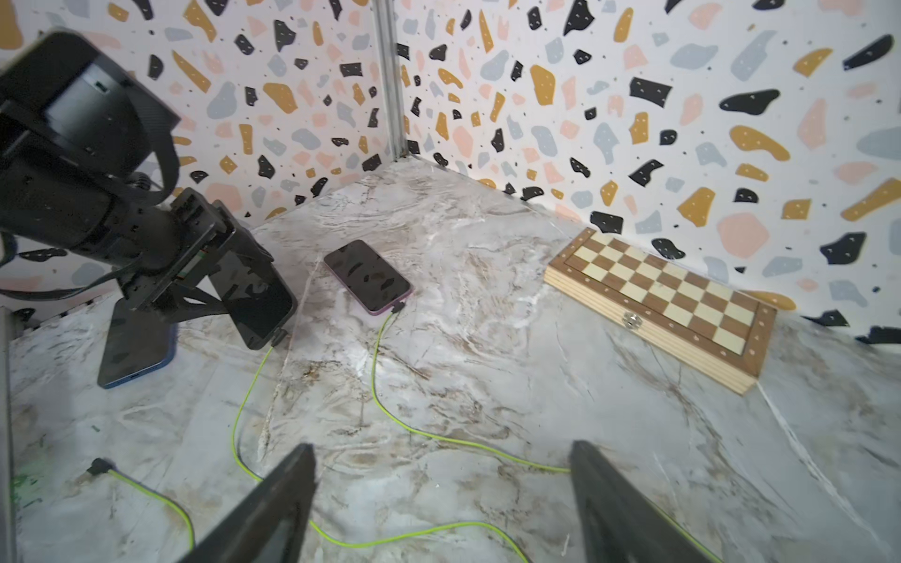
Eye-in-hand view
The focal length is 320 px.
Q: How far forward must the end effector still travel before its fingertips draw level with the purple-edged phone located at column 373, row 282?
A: 341 mm
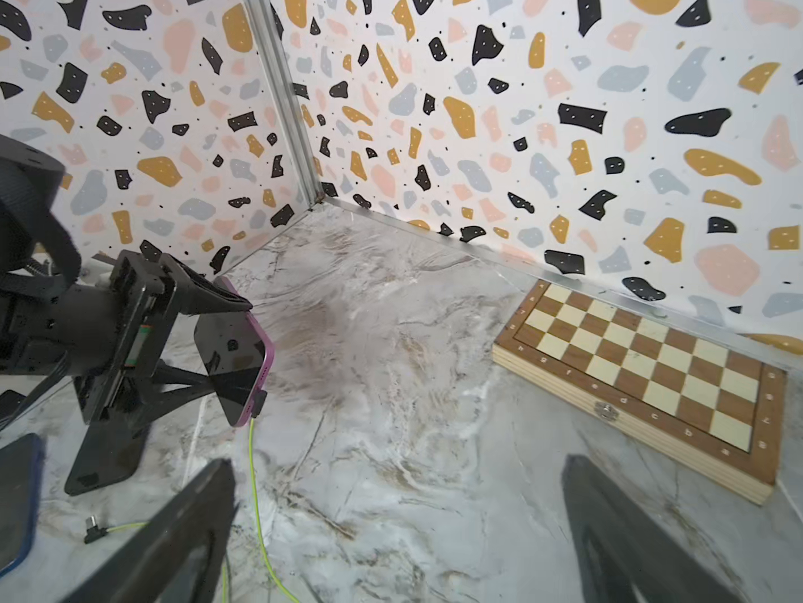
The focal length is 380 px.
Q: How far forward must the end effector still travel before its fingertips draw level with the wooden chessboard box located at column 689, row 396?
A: 200 mm
